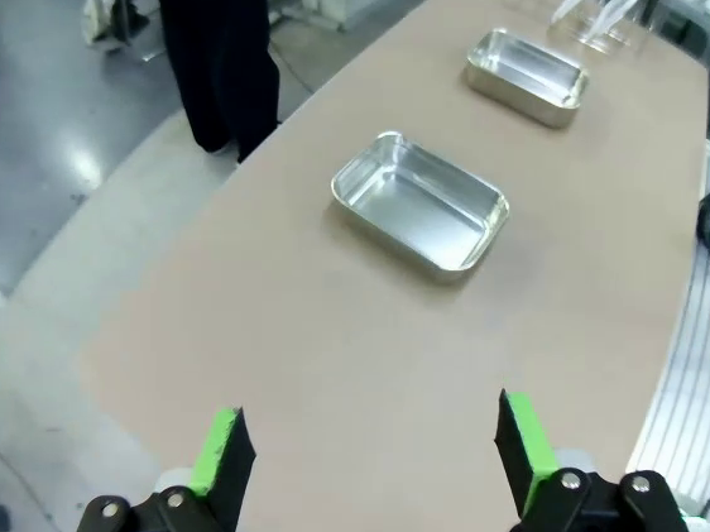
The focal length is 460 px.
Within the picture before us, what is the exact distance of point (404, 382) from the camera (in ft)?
1.506

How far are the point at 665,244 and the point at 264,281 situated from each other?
0.542 metres

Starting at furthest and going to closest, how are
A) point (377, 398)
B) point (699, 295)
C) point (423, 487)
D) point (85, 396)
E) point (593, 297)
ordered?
point (85, 396) > point (699, 295) > point (593, 297) > point (377, 398) > point (423, 487)

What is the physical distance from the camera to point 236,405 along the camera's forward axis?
0.444 meters

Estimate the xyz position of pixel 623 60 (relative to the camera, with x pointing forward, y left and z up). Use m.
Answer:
(0.738, -0.530, 0.413)

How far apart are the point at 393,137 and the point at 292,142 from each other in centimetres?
14.5

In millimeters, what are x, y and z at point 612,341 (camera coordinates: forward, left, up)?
(480, -304, -88)

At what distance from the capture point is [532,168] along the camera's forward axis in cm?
59.5

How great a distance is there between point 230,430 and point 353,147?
1.720 feet

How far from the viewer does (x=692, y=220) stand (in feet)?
1.854

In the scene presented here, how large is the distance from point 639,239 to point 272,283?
489 mm

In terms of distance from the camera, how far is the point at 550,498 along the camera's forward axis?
0.085 metres

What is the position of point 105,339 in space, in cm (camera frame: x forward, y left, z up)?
(47.3, 29.0, -8.3)

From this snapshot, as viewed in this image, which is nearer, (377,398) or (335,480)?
(335,480)

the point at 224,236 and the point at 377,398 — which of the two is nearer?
the point at 377,398

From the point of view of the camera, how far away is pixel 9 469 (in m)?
1.174

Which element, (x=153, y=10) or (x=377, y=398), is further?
(x=153, y=10)

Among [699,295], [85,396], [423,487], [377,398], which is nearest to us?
[423,487]

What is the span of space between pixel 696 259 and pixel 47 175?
234.0 cm

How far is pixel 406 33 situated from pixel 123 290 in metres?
1.289

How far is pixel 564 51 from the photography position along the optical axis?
2.407 feet

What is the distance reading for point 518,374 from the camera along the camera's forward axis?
1.518 ft

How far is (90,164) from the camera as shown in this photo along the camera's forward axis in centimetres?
176.2
